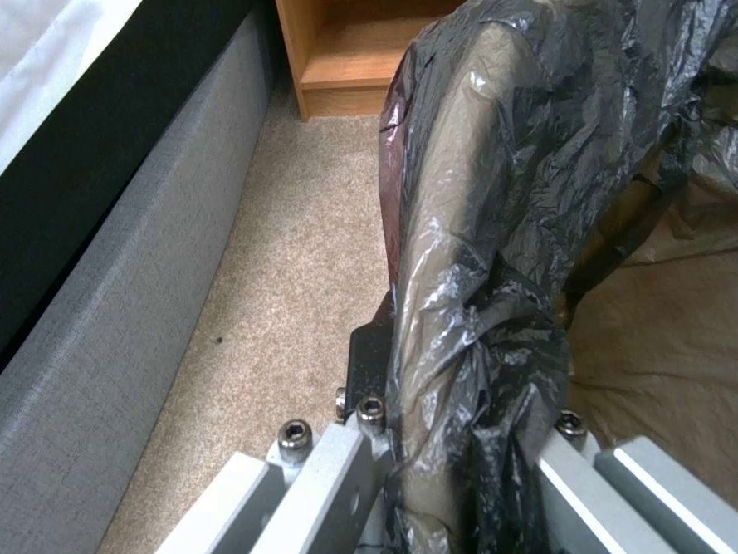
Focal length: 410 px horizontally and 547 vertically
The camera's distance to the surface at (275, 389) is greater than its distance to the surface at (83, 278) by 10.7 cm.
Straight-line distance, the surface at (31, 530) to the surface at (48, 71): 34.6 cm.
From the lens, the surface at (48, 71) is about 37.8 cm away.
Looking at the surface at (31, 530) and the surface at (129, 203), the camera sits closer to the surface at (31, 530).
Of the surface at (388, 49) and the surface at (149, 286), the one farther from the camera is the surface at (388, 49).
